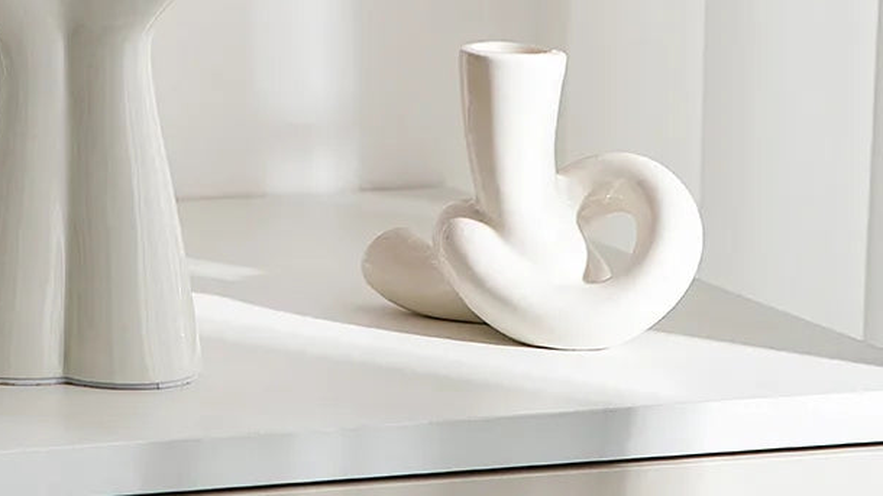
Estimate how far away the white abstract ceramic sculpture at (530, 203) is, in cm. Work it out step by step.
Endpoints: (463, 134), (703, 248)
Actual size ≈ 9.9 cm
Size in the image = √((703 − 463)² + (248 − 134)²) = 266 px
Focal length ≈ 4110 px
Depth = focal length × actual size / size in the image = 4110 × 9.9 / 266 = 153.0 cm
